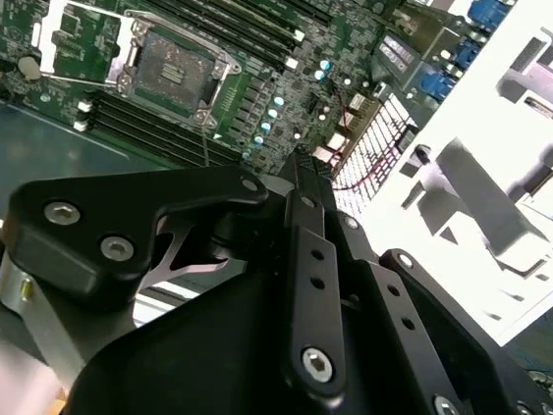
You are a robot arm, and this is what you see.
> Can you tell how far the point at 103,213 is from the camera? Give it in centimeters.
7.8 centimeters
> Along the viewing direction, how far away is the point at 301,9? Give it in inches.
11.9 inches
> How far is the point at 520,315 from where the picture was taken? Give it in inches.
20.0 inches
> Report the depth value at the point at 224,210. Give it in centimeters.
10.5 centimeters
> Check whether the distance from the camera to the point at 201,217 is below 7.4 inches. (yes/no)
Yes
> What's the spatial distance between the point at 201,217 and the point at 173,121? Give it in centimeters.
28.1 centimeters
